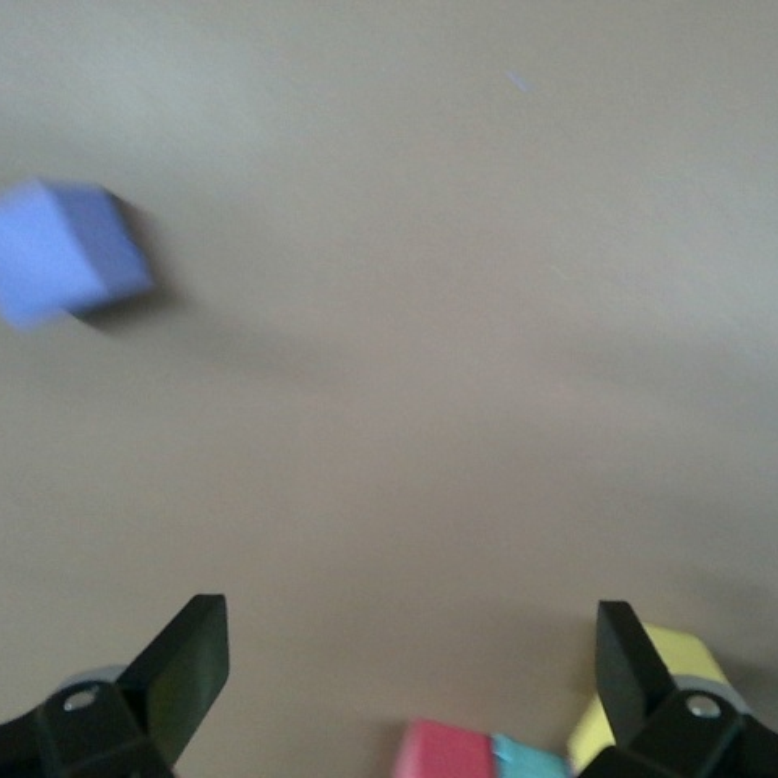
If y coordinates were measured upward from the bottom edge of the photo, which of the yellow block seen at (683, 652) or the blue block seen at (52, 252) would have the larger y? the blue block
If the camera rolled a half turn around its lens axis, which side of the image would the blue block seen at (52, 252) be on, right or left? right
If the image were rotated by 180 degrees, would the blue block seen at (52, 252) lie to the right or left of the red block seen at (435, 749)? right
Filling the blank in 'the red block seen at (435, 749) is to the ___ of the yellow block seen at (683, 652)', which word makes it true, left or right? left
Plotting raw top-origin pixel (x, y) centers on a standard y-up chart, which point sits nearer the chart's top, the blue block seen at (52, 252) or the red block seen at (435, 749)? the red block
